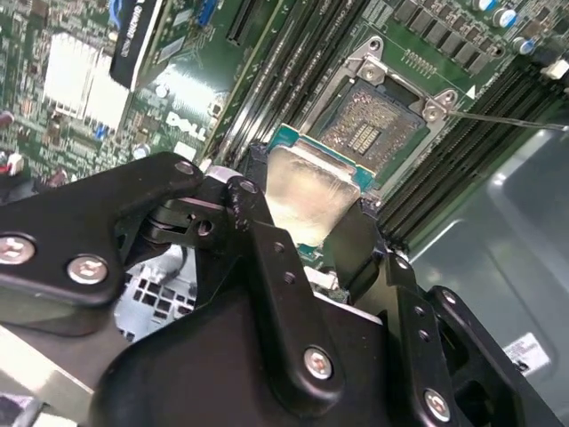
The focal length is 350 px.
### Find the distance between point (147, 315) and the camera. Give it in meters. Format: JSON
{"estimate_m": 0.288}

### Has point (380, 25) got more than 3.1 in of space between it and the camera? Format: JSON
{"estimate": true}

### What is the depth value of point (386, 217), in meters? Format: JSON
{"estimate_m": 0.258}

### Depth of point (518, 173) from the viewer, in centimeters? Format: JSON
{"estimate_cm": 22.5}

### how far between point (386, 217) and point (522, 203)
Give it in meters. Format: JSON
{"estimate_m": 0.084}

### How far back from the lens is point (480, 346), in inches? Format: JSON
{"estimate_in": 3.8}

